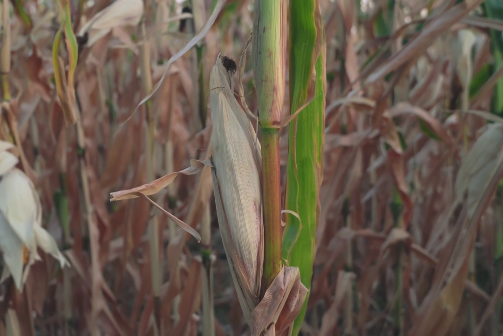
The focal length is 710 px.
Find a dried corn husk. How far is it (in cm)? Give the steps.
Pixel: (240, 212)
Opposite edges: (219, 56), (273, 333)
Apparent size = sqrt((273 - 219)^2 + (333 - 56)^2) = 282 px
Physical size: about 25.8 cm
Distance from the camera = focal length * physical size / apparent size = 710 * 25.8 / 282 = 65.0 cm
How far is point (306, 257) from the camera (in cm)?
71.1
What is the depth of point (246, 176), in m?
0.65
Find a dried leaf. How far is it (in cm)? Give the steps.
Pixel: (157, 182)
Opposite edges: (111, 200), (206, 163)
Apparent size = sqrt((206 - 111)^2 + (200 - 163)^2) = 102 px
Physical size: about 9.6 cm
Distance from the camera = focal length * physical size / apparent size = 710 * 9.6 / 102 = 66.8 cm
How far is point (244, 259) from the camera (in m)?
0.64
